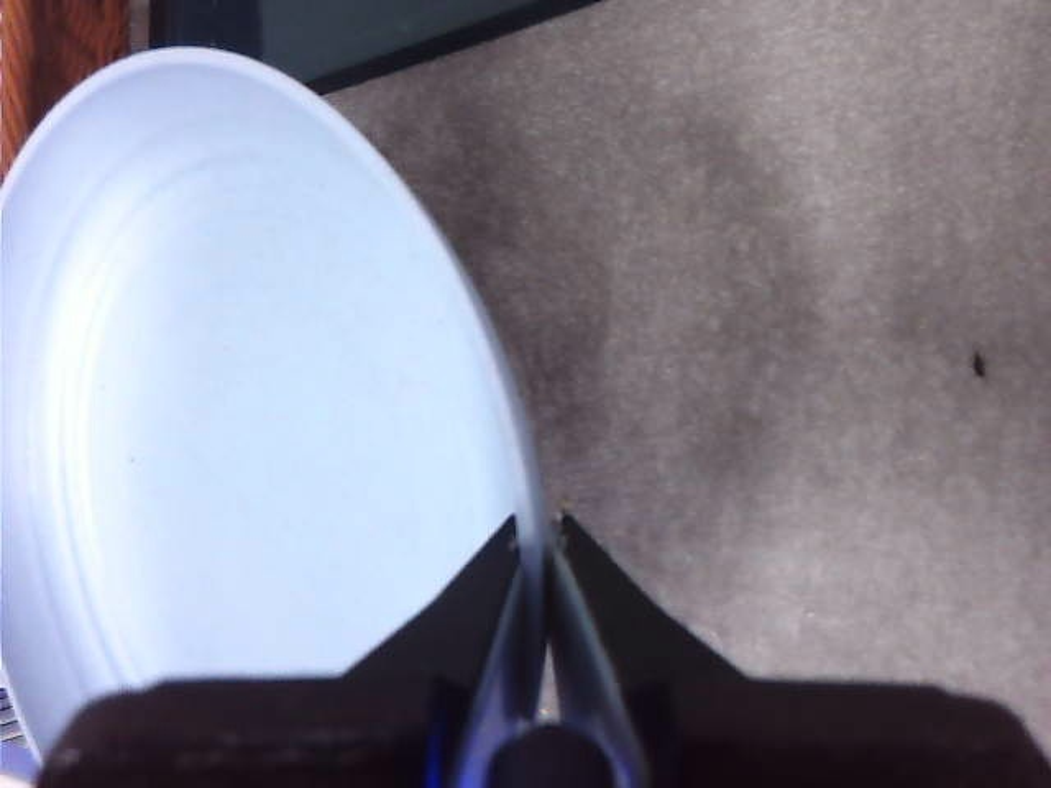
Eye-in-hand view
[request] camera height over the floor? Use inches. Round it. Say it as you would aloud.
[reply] eight inches
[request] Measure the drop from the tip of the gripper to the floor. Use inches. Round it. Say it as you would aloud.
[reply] three inches
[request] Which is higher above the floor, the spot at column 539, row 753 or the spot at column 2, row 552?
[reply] the spot at column 539, row 753
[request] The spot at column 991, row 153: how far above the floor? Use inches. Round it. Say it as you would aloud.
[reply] zero inches
